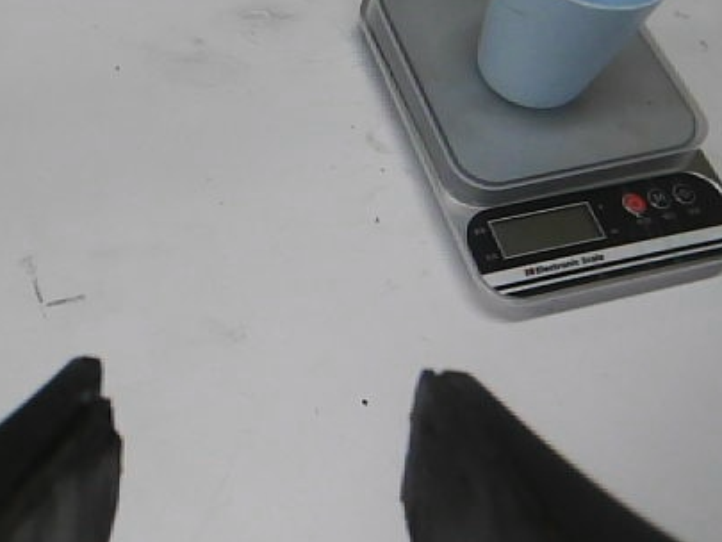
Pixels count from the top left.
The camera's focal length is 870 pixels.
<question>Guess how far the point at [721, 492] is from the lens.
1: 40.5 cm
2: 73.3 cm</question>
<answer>1: 40.5 cm</answer>
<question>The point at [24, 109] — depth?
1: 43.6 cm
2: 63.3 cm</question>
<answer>1: 43.6 cm</answer>
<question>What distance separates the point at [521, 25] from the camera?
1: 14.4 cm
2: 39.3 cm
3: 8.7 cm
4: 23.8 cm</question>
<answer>2: 39.3 cm</answer>
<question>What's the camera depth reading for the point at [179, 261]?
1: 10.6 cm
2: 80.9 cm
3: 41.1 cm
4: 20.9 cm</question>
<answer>3: 41.1 cm</answer>
